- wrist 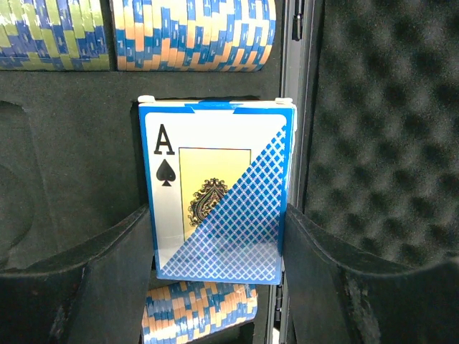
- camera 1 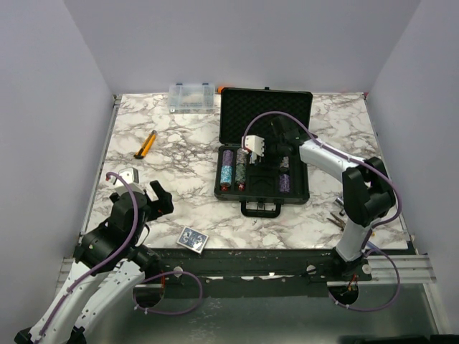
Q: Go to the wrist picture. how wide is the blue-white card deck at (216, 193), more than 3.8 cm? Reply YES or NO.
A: YES
